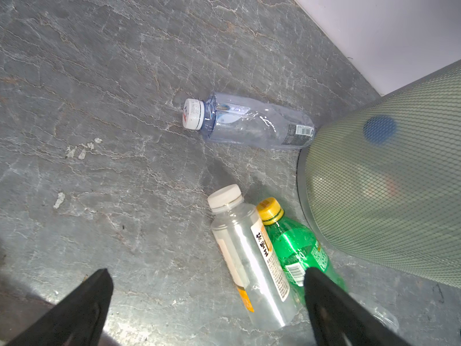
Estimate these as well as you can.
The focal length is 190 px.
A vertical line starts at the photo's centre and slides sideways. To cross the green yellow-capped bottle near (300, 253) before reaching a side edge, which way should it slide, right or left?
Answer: right
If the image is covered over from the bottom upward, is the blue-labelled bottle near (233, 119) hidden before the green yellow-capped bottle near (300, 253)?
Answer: no
